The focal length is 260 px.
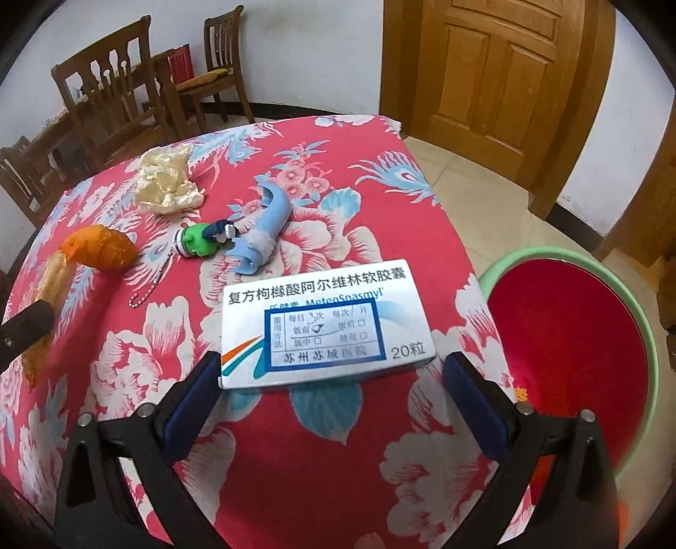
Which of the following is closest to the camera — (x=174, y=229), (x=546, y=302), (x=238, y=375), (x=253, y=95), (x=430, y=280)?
(x=238, y=375)

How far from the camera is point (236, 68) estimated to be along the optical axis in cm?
113.4

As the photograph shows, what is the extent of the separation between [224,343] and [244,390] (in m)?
0.02

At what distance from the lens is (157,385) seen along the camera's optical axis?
0.11 metres

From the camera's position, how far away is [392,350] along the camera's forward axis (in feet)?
0.32

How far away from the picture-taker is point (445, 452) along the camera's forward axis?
0.294ft

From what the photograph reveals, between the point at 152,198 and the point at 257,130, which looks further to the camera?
the point at 257,130

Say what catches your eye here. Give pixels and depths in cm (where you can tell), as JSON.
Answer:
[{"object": "white medicine box", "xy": [323, 327], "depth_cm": 10.4}, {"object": "tiled floor", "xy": [464, 168], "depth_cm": 115.2}, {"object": "green keychain toy", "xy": [196, 243], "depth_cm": 13.8}, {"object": "orange wrapper", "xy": [99, 247]}, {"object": "crumpled cream paper", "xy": [167, 181], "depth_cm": 15.8}]

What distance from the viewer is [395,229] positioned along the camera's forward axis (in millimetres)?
162

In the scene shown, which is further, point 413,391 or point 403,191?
point 403,191

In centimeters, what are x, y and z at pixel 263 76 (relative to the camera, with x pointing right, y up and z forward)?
(-47.8, 133.3, 126.7)

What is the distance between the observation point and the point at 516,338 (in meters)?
0.29

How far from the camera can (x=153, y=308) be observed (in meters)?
0.13

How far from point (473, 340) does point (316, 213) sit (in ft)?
0.41

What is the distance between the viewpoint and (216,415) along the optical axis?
0.330 feet

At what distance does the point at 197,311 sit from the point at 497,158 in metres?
1.50

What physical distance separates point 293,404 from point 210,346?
5.3 centimetres

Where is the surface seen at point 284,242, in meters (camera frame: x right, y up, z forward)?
(-0.032, 0.023, 0.158)
